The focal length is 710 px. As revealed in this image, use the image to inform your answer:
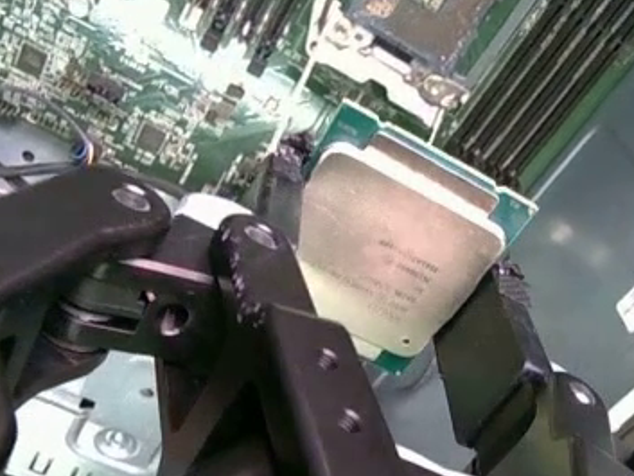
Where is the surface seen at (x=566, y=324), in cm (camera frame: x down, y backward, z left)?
(3.2, -25.9, -9.3)

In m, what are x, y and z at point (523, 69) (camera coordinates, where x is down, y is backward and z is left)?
(-0.071, -0.303, -0.087)

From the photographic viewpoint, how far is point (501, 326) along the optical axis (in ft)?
0.450

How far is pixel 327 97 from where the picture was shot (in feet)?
1.034

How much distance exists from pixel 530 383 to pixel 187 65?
9.06 inches

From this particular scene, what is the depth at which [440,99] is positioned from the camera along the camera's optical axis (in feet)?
1.012

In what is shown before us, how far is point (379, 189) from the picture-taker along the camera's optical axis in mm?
139

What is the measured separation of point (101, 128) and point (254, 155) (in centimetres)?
6.9

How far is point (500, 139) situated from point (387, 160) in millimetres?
193

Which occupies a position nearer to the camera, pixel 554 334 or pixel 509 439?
pixel 509 439

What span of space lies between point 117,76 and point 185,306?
232 mm

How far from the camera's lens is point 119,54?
12.15 inches

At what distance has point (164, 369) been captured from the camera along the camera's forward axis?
0.110 metres

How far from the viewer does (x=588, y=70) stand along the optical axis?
0.990 ft

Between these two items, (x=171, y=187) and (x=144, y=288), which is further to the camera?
(x=171, y=187)

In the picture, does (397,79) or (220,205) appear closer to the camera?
(220,205)

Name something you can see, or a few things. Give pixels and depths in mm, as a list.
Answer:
- small flat square silver-topped cpu (396,263): 147 mm

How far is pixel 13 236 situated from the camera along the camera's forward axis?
86 millimetres
